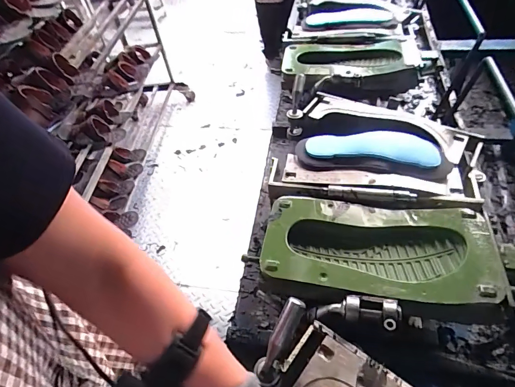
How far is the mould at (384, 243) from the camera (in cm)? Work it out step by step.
Opposite edges: (261, 247), (504, 267)
True span ≈ 38.7 cm
Span in pixels = √((504 − 261)² + (267 − 247)²) = 244 px
Focal length ≈ 350 px
Depth = focal length × true span / span in pixels = 350 × 38.7 / 244 = 55.5 cm
